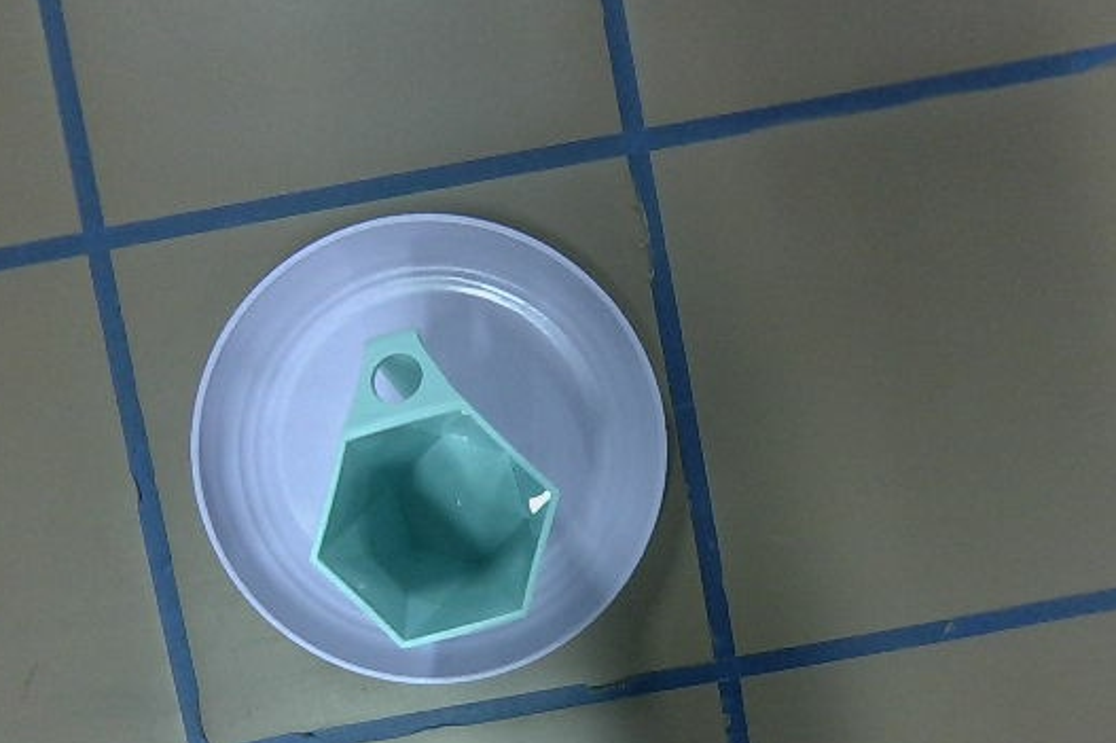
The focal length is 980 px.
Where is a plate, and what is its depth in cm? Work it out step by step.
Location: (519, 329)
Endpoints: (262, 282), (595, 615)
Span in the image = √((595 − 262)² + (615 − 282)²) = 471 px
Actual span ≈ 19.7 cm
Distance = focal length × actual span / span in the image = 980 × 19.7 / 471 = 41.0 cm
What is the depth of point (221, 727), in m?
0.447
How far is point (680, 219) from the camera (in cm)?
43.1
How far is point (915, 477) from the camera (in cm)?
44.1
